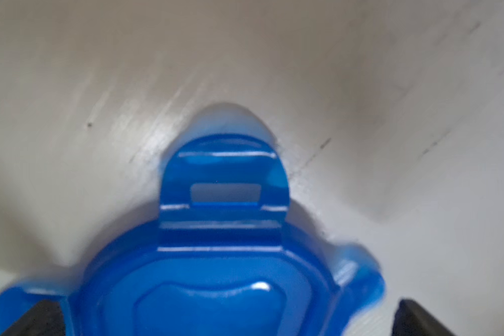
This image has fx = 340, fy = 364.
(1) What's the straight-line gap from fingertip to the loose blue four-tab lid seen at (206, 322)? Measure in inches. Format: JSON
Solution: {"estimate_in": 0.6}
